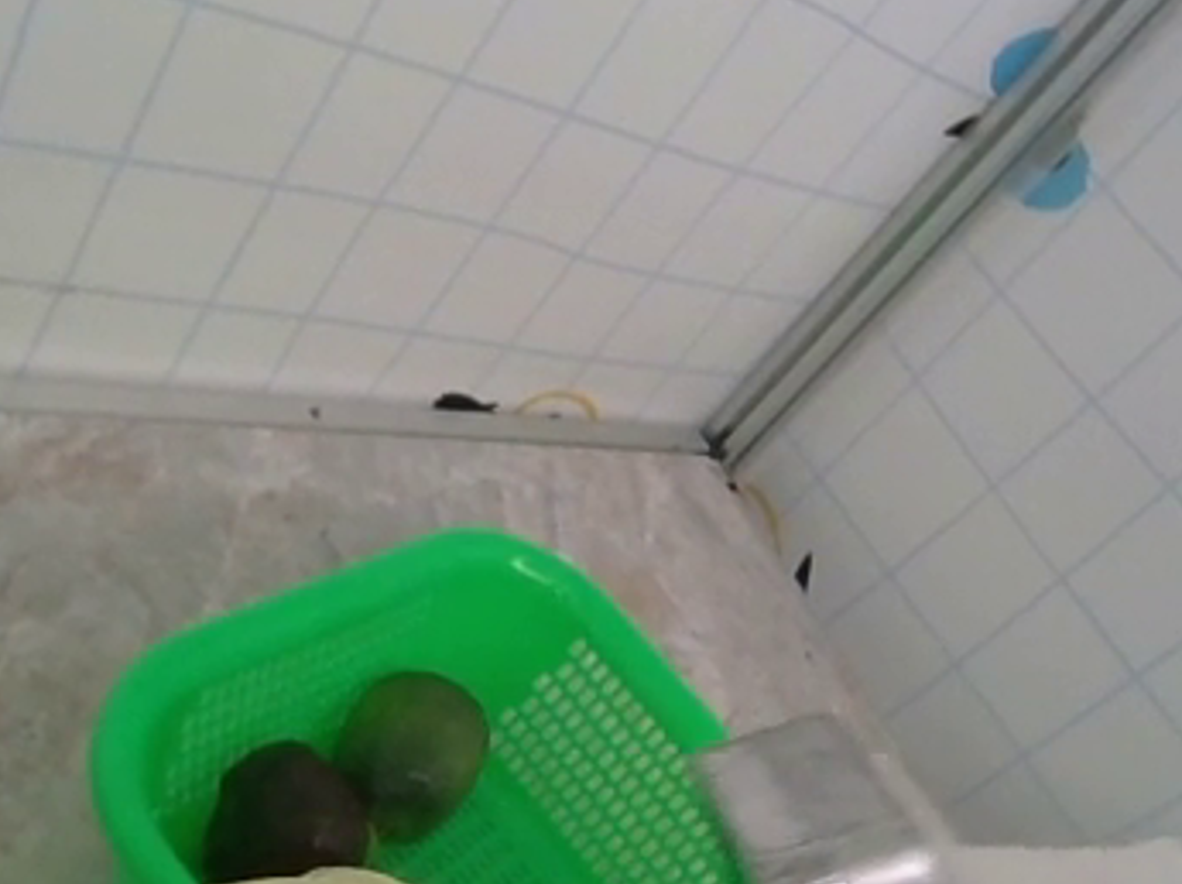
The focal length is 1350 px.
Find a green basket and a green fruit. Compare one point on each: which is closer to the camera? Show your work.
Green basket: at (591, 824), depth ≈ 58.8 cm
Green fruit: at (416, 738), depth ≈ 53.3 cm
Compare the depths: 53.3 < 58.8
Closer: green fruit
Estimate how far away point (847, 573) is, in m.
0.929
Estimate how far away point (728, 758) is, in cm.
19.6
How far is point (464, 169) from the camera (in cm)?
68.1
